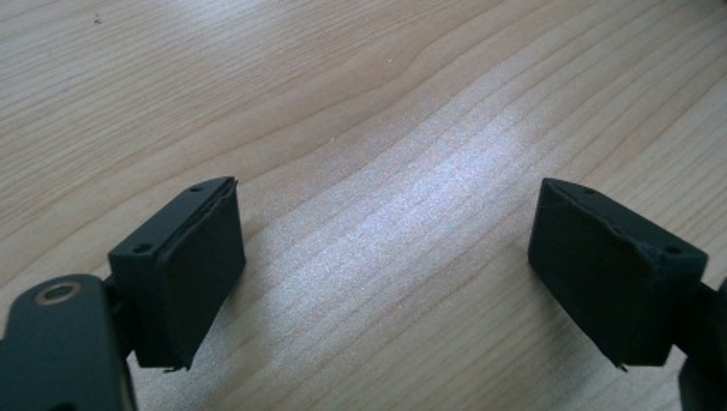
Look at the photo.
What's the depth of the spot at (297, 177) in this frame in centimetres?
Maybe 11.3 centimeters.
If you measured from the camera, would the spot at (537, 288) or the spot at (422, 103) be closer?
The spot at (537, 288) is closer to the camera.
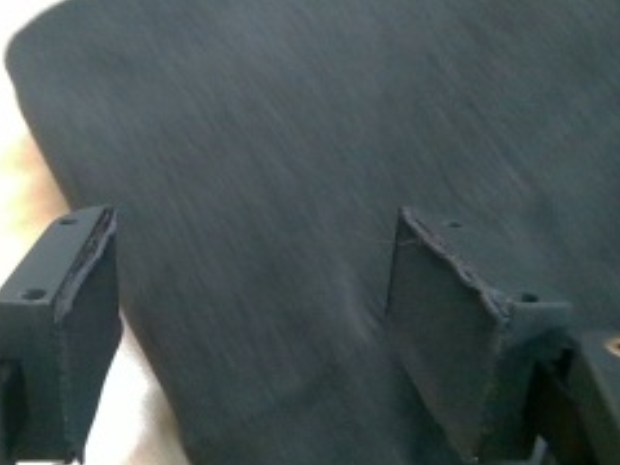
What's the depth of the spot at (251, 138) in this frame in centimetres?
Maybe 17.3 centimeters.
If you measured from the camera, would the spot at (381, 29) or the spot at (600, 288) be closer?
The spot at (600, 288) is closer to the camera.
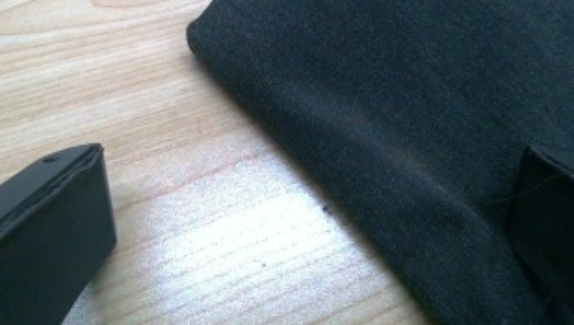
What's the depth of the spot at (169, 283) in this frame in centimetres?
Maybe 9.3 centimeters.
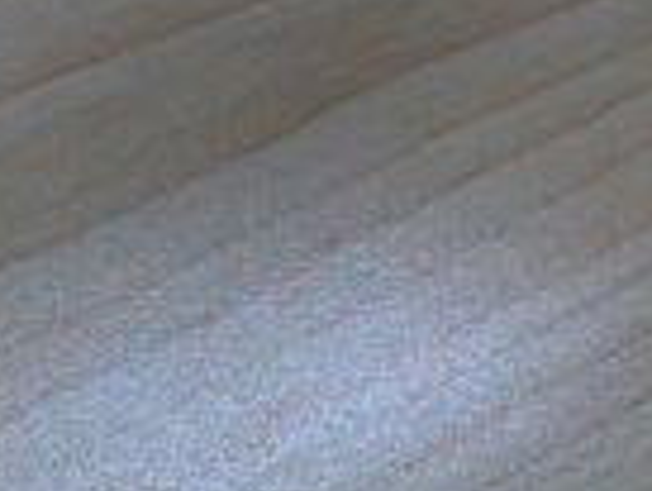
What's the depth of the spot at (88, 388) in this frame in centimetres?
Maybe 10.0 centimeters.
